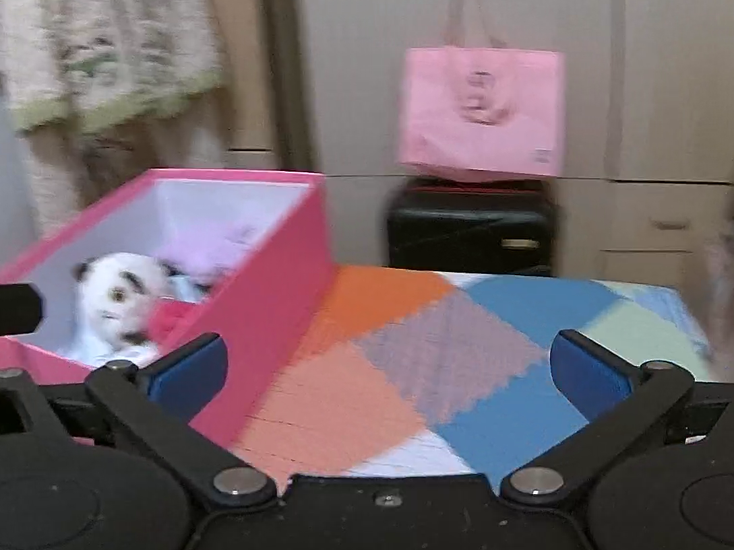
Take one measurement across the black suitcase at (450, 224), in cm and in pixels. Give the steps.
Real span ≈ 33.3 cm
Edges: (387, 221), (556, 229)
Span in pixels = √((556 - 387)² + (229 - 221)²) = 169 px
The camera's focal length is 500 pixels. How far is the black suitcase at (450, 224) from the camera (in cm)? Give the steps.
Depth = focal length · real span / span in pixels = 500 · 33.3 / 169 = 98.5 cm
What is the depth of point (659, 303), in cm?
42.7
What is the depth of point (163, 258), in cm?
53.2
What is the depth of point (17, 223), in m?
1.318
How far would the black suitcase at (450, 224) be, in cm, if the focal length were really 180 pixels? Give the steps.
Depth = focal length · real span / span in pixels = 180 · 33.3 / 169 = 35.5 cm
